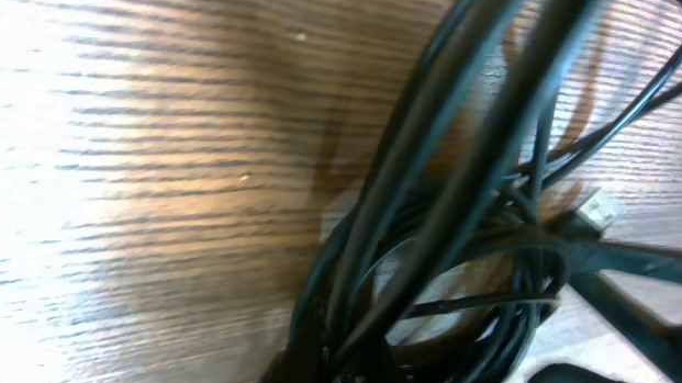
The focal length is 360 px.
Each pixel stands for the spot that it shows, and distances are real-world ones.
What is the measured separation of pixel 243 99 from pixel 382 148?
0.037 metres

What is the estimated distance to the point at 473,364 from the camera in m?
0.129

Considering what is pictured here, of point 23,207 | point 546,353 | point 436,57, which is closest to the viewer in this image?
point 23,207

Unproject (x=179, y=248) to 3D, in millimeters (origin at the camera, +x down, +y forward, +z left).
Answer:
(13, 81, 37)

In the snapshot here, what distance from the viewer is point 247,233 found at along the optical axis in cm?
8.7

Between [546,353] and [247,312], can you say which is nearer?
[247,312]

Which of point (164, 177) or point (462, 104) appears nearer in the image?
point (164, 177)

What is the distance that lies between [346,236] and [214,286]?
0.036m

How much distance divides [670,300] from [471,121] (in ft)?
0.708

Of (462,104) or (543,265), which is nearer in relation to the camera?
(462,104)

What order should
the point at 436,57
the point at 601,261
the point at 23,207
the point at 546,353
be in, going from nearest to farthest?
the point at 23,207, the point at 436,57, the point at 601,261, the point at 546,353

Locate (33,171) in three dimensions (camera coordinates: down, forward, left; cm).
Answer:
(-0.4, 6.5, 5.7)

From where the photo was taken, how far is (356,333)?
7.4 cm

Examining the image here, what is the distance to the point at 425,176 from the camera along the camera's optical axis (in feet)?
0.330

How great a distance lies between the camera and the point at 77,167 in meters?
0.068

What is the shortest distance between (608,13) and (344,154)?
0.095 m

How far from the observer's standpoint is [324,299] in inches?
3.96

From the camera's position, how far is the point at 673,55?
0.419ft

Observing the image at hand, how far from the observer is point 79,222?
2.81 inches

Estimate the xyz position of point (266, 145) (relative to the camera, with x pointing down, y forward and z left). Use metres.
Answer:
(-0.010, 0.081, 0.017)

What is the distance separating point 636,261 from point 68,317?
15.7cm

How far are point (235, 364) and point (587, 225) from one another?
0.144 meters

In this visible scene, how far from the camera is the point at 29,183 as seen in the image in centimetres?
6.6
